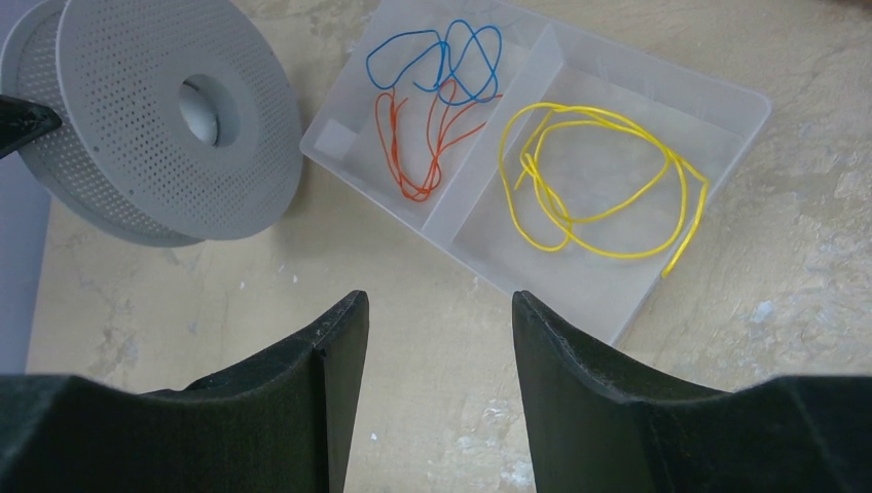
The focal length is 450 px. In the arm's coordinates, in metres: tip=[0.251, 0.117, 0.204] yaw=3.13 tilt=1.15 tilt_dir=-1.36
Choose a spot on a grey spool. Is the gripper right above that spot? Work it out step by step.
Grey spool: pixel (101, 61)
Spot straight below the gripper: (560, 322)
Error right in the image ~ -0.231 m
Error up in the image ~ 0.157 m
Image right, in the arm's axes = (cos(yaw), sin(yaw)) = (cos(3.13), sin(3.13)) = (-1.000, 0.012)
Image up, in the arm's axes = (-sin(yaw), cos(yaw)) = (-0.012, -1.000)
Move = error right * image right + error up * image up = -0.231 * (-1.000, 0.012) + 0.157 * (-0.012, -1.000) = (0.229, -0.160) m
New position = tip + move = (0.251, 0.117) + (0.229, -0.160) = (0.480, -0.043) m
Length of the move = sqrt(0.229**2 + (-0.160)**2) = 0.279 m
Lined up (within 0.02 m)? 0.279 >= 0.02, so no
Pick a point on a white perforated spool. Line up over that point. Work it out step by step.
White perforated spool: pixel (65, 169)
Spot straight below the gripper: (560, 322)
Error right in the image ~ -0.284 m
Error up in the image ~ 0.100 m
Image right, in the arm's axes = (cos(yaw), sin(yaw)) = (cos(3.13), sin(3.13)) = (-1.000, 0.012)
Image up, in the arm's axes = (-sin(yaw), cos(yaw)) = (-0.012, -1.000)
Move = error right * image right + error up * image up = -0.284 * (-1.000, 0.012) + 0.100 * (-0.012, -1.000) = (0.283, -0.103) m
New position = tip + move = (0.251, 0.117) + (0.283, -0.103) = (0.534, 0.014) m
Length of the move = sqrt(0.283**2 + (-0.103)**2) = 0.301 m
Lined up already (within 0.02 m)? 0.301 >= 0.02, so no
